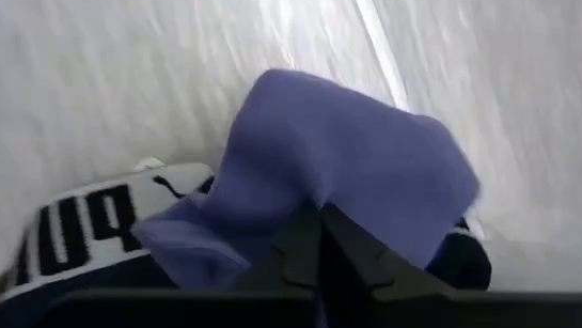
Q: which one closer to camera, the black-and-white lettered garment at x=95, y=229 or the point at x=37, y=127? Reply in plain English.
A: The black-and-white lettered garment at x=95, y=229, I think.
Q: Which one's nearer, the point at x=325, y=220 or the point at x=372, y=66? Reply in plain English.
A: The point at x=325, y=220, it seems.
Q: is the purple garment at x=313, y=198 further away than 250 mm from cam
A: No.
Q: If you measured from the camera, would the point at x=175, y=1 or the point at x=412, y=308 be closer? Reply in plain English.
A: Going with the point at x=412, y=308.
Q: what is distance of the point at x=256, y=269 to the camera
Reply in plain English.
A: 62 mm, roughly.
Q: Work out how far the point at x=199, y=44 is from the camera's viewpoint. Reply in plain English.
A: Close to 142 mm.
Q: Estimate the real-world distance between the black-and-white lettered garment at x=95, y=229 and the purple garment at x=313, y=198. Reply in plain English.
A: Close to 68 mm.
